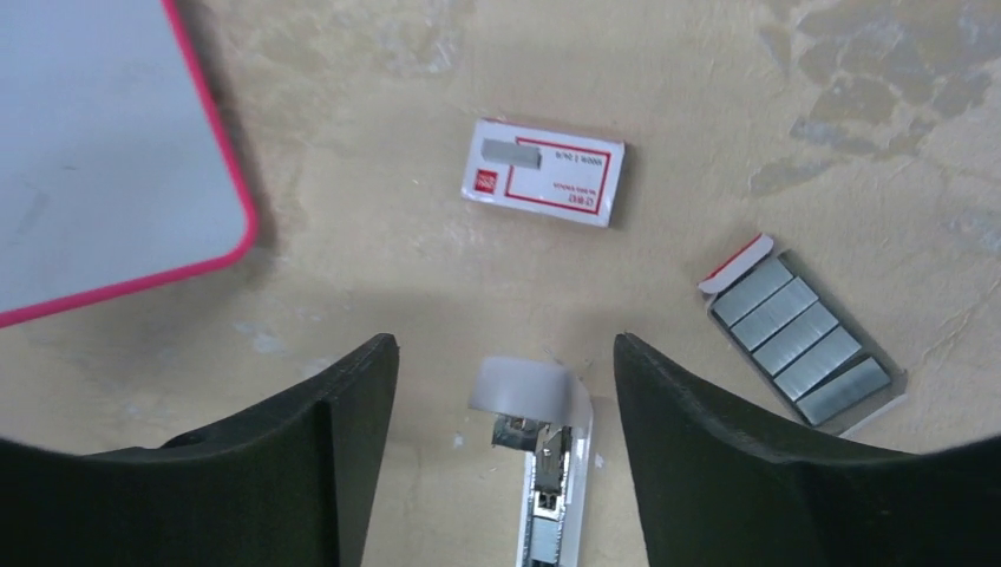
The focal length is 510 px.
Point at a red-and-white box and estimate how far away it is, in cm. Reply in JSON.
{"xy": [543, 171], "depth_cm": 22.5}
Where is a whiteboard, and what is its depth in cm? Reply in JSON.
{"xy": [126, 212], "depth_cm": 23.9}
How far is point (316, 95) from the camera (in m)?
0.267
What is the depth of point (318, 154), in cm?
27.0
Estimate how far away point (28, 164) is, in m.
0.221
